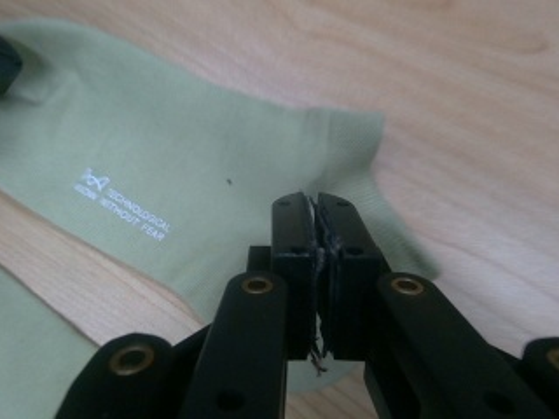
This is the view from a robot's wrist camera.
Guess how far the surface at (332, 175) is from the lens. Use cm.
12.7cm.
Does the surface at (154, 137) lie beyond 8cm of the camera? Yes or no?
Yes.
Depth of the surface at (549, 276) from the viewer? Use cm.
13.1cm.
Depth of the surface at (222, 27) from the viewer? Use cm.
16.6cm.
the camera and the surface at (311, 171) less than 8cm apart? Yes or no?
No.
